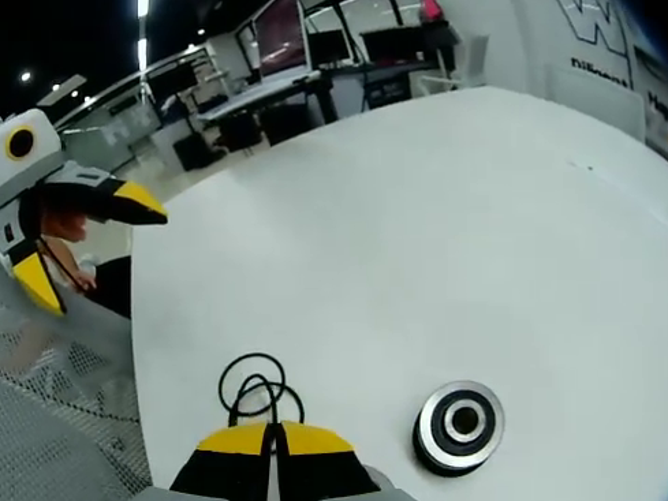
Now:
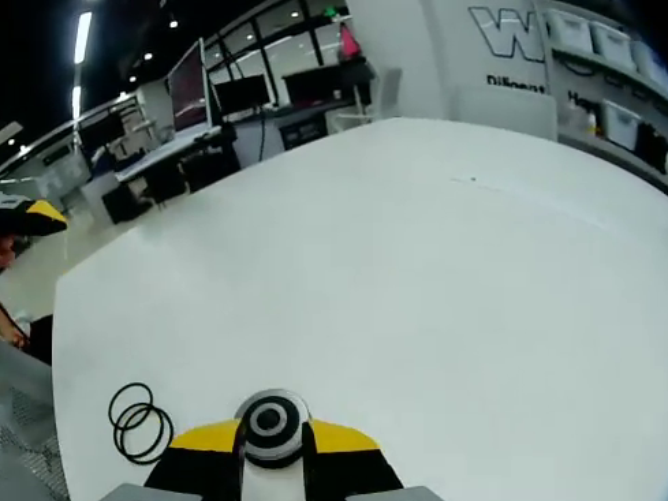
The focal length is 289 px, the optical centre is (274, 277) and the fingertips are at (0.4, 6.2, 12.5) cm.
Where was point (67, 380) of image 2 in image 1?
[150, 342]
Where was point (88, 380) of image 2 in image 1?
[167, 336]
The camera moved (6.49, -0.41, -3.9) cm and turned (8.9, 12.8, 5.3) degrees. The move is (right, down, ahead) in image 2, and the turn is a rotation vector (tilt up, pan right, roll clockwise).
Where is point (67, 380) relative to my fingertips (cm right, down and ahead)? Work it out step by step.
In image 1: (150, 342)
Lens distortion: too large to triangulate
Estimated depth ≈ 22.0 cm
Right of the camera ≈ -20.6 cm
Down from the camera ≈ 10.2 cm
From the fingertips = (right, down, depth) - fingertips = (-20.6, 10.2, 22.0) - (0.4, 6.2, 12.5) = (-21.0, 4.0, 9.5) cm
Is that point where the fingertips would close? no
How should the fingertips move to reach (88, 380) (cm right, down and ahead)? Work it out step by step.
In image 1: (167, 336)
Lens distortion: too large to triangulate
Estimated depth ≈ 21.5 cm
Right of the camera ≈ -17.3 cm
Down from the camera ≈ 9.5 cm
From the fingertips = (right, down, depth) - fingertips = (-17.3, 9.5, 21.5) - (0.4, 6.2, 12.5) = (-17.7, 3.3, 9.0) cm
Is that point where the fingertips would close? no
